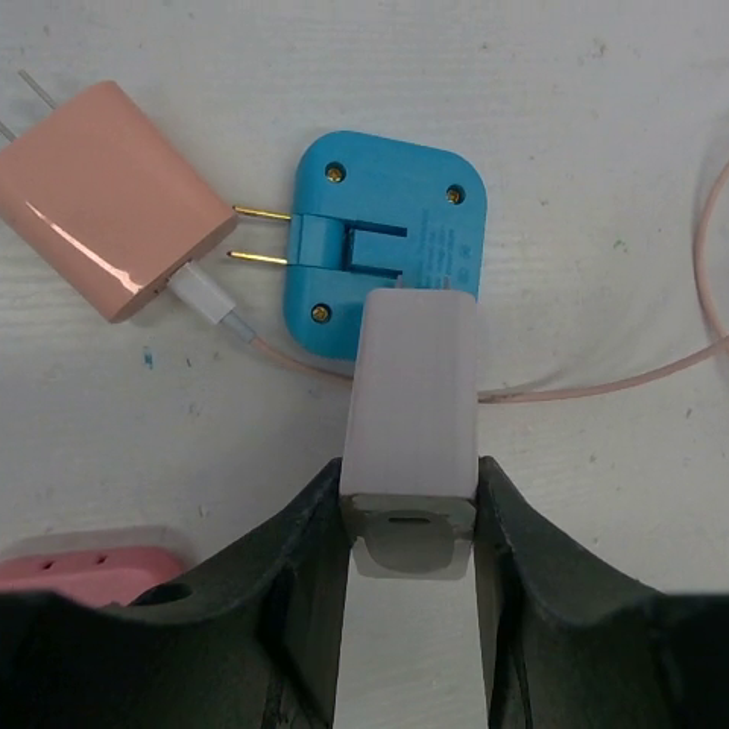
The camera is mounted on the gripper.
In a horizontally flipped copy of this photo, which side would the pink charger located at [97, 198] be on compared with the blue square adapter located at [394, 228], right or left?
Right.
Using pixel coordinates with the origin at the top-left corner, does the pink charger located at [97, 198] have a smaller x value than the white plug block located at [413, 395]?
Yes.
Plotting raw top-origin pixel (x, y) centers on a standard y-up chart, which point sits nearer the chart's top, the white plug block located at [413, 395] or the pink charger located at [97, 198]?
The white plug block.
